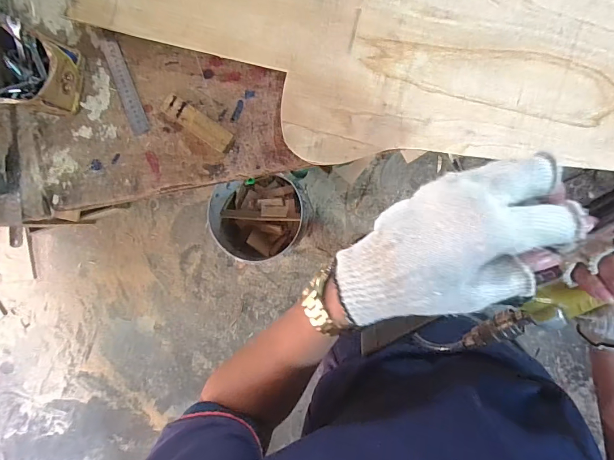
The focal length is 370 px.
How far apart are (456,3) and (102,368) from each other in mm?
1591

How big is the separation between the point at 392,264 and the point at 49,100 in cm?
61.8

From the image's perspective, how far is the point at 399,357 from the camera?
0.415 m

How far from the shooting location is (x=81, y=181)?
0.655m

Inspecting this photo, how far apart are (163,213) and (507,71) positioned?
1.188m

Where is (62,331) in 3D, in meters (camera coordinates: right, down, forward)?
(-0.917, 0.381, 1.436)

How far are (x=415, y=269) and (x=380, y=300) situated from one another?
0.031 metres

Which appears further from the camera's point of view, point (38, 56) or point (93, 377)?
point (93, 377)

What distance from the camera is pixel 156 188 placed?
639 millimetres

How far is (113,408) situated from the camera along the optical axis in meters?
1.445

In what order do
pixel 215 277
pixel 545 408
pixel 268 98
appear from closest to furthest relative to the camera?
pixel 545 408 → pixel 268 98 → pixel 215 277

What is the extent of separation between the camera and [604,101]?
537mm

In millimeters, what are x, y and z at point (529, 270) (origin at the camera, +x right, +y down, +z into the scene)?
(141, 26, 226)

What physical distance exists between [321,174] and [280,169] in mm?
709

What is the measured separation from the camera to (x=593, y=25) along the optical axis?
1.733ft

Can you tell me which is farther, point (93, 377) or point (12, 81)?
point (93, 377)

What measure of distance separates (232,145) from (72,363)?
127.9 centimetres

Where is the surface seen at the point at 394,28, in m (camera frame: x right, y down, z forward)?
(0.138, -0.318, 0.562)

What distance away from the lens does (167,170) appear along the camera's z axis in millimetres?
637

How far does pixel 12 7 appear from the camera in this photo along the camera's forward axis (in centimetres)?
64.0

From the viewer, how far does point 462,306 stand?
23.1 centimetres

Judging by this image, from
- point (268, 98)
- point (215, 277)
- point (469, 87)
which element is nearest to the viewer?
point (469, 87)

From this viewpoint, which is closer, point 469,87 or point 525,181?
point 525,181
